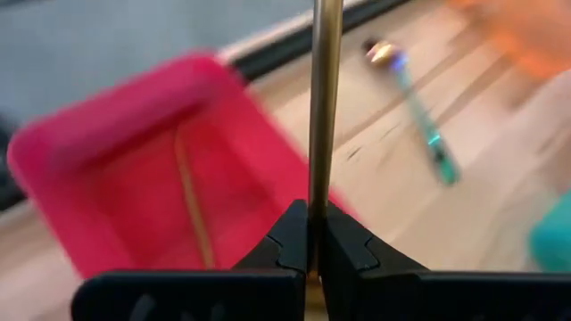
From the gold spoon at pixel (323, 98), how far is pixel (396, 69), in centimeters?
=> approx. 27.7 centimetres
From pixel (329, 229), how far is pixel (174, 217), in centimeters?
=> approx. 16.2 centimetres
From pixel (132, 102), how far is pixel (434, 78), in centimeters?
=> approx. 29.8 centimetres
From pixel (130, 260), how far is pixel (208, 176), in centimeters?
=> approx. 7.7 centimetres
